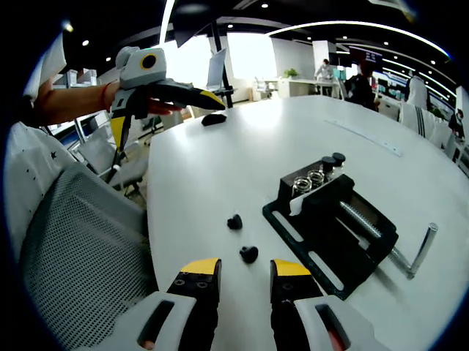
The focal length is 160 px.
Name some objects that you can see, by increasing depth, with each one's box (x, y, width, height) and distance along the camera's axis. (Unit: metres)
1. small black rubber stopper: [240, 246, 19, 18]; 0.148 m
2. black bench vise: [263, 161, 135, 139]; 0.150 m
3. small black rubber stopper: [322, 156, 14, 17]; 0.158 m
4. small black rubber stopper: [332, 152, 14, 15]; 0.162 m
5. small black rubber stopper: [227, 214, 16, 16]; 0.182 m
6. gray mesh chair: [139, 115, 24, 31]; 2.560 m
7. white desk: [265, 78, 74, 20]; 3.260 m
8. green potted plant: [284, 68, 15, 10]; 3.357 m
9. gray mesh chair: [255, 78, 20, 21]; 3.841 m

